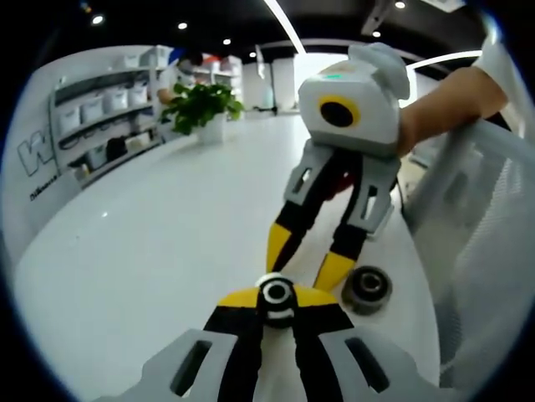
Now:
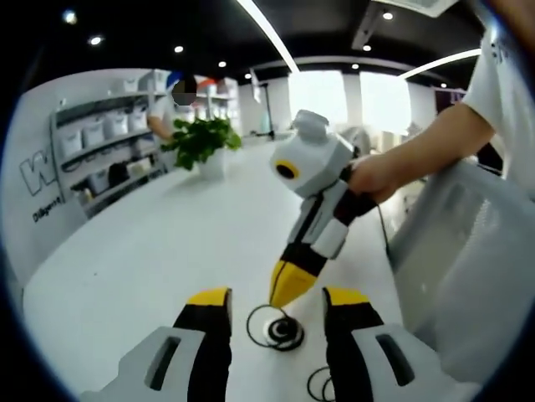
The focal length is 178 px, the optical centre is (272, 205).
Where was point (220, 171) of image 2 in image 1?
[219, 136]
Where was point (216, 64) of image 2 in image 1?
[221, 41]
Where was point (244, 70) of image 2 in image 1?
[249, 49]
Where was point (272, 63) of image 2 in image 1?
[278, 43]
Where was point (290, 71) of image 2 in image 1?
[296, 52]
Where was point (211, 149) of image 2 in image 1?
[211, 114]
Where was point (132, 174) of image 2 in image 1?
[130, 149]
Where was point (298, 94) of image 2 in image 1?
[304, 74]
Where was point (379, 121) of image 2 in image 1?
hidden
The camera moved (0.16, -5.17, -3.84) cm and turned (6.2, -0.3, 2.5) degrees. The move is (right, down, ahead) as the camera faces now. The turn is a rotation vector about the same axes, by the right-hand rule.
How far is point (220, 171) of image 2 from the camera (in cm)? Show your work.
In image 1: (219, 136)
Lens distortion: too large to triangulate
Depth ≈ 77.3 cm
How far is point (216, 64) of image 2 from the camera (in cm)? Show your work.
In image 1: (221, 41)
Lens distortion: too large to triangulate
Depth ≈ 326.4 cm
